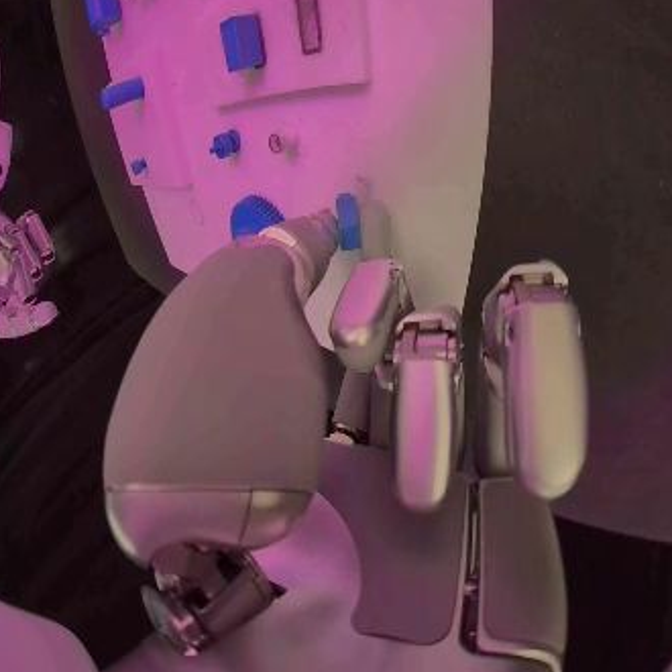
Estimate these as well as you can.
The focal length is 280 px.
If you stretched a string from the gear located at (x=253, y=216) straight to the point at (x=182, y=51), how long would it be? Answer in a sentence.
My estimate is 4.7in.

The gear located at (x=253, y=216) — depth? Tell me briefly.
7.0in or so.

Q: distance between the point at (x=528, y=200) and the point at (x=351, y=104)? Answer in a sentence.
That's roughly 3.5in.

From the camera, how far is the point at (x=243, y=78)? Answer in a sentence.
Its depth is about 4.8in.

